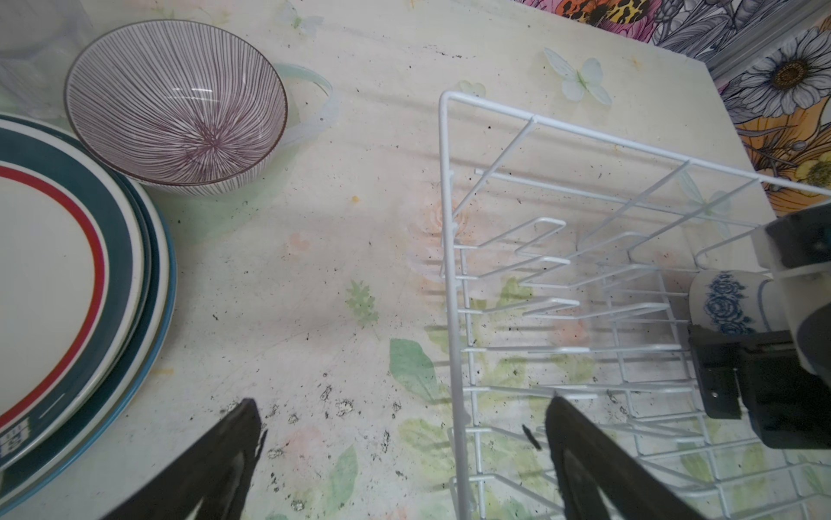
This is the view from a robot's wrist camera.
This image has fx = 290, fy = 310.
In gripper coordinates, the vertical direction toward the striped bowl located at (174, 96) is up.
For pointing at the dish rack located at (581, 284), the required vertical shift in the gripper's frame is down.
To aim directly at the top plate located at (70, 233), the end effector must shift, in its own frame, up.
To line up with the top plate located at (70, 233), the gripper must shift left.
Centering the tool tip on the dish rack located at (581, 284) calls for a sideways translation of 18.1 cm to the right.
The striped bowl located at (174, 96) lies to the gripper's left.
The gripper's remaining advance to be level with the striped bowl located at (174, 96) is 17.2 cm.
